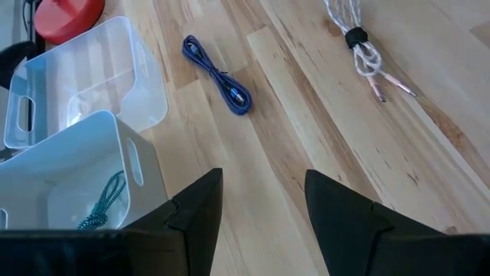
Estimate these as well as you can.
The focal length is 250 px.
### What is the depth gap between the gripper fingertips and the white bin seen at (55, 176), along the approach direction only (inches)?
8.3 inches.

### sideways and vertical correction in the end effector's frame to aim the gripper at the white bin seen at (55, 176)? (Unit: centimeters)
28.1 centimeters left, 11.0 centimeters down.

